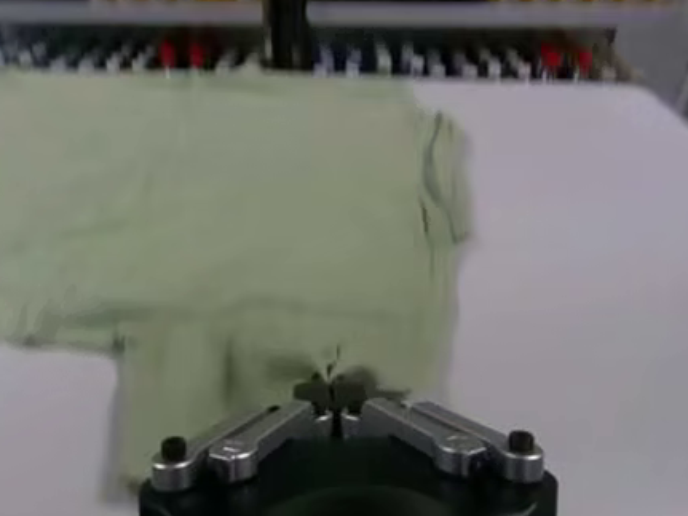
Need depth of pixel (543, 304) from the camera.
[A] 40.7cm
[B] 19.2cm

A

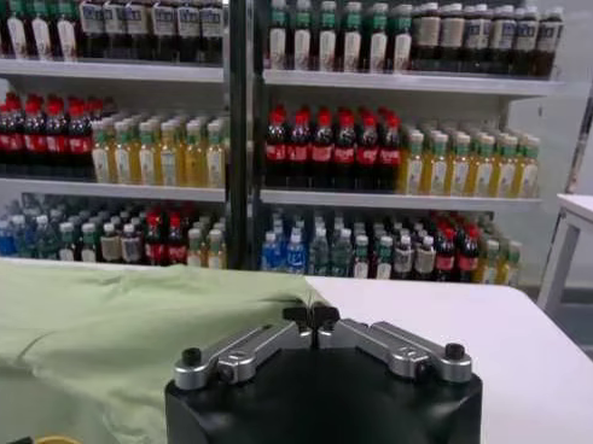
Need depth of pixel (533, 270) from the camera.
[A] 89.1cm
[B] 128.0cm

B

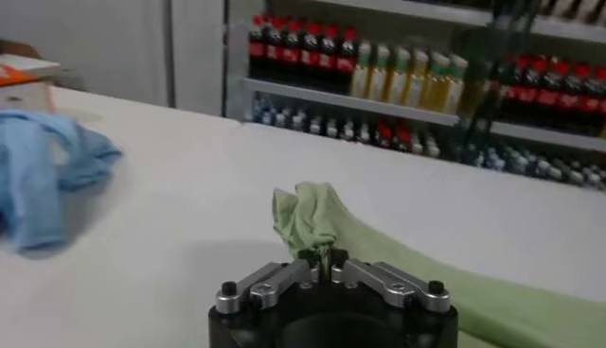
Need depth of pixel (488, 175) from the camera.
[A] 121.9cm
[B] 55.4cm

B

